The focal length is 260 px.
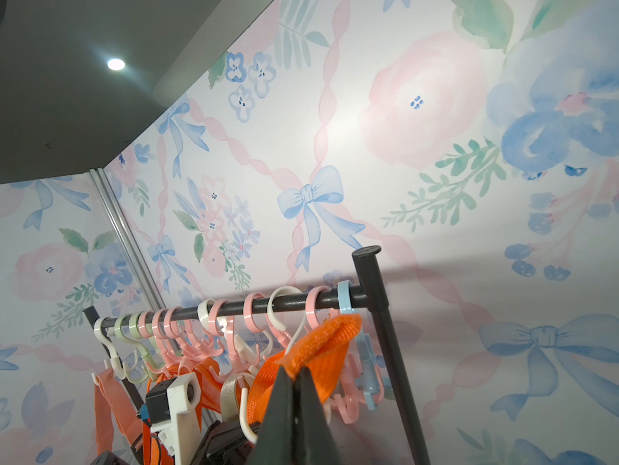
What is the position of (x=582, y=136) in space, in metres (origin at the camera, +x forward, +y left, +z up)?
(0.282, -0.283, 0.093)

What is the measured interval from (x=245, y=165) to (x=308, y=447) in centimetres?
51.8

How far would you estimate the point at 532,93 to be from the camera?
0.950 ft

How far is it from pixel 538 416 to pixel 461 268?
0.227m

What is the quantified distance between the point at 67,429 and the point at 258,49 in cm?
94.7

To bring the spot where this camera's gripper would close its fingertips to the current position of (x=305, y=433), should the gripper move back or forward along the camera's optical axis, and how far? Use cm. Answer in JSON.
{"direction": "back", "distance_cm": 3.4}

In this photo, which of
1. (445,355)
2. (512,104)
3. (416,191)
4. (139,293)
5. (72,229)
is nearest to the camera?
(512,104)

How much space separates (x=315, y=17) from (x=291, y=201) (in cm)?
26.8

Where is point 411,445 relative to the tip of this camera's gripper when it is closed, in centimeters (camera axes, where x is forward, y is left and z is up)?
(15.2, -9.8, -13.5)

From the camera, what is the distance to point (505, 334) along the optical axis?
0.377 meters

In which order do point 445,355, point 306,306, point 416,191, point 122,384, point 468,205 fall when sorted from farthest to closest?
point 122,384 > point 445,355 > point 416,191 > point 468,205 > point 306,306

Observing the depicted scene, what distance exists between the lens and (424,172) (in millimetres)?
368

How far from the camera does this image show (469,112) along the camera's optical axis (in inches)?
12.69

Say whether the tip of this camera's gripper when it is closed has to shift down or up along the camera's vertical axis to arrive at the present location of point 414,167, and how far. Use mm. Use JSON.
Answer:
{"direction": "up", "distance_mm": 137}

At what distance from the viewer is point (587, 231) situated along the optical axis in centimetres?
30.3

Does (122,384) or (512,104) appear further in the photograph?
(122,384)

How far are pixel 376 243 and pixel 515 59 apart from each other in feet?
0.869

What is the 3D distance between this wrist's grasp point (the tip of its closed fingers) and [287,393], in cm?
1.6

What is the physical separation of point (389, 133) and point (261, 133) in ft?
0.775

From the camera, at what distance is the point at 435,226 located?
0.382 metres

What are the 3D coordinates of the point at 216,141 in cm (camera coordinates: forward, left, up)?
(54.8, 20.0, 18.2)

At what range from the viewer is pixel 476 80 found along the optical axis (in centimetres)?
30.9

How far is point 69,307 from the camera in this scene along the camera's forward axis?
679mm

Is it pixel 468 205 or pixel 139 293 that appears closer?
pixel 468 205

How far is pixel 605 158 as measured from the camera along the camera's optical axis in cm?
27.9

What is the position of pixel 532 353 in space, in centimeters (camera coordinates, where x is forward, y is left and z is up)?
(36.7, -30.4, -15.3)
